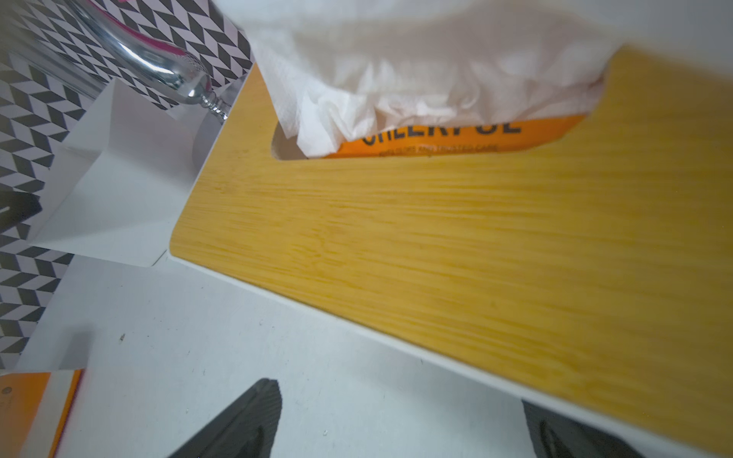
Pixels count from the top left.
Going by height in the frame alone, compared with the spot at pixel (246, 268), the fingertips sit lower.
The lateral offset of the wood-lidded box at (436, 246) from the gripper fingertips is 1.4 cm to the right.
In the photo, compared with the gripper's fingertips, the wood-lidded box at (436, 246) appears higher.
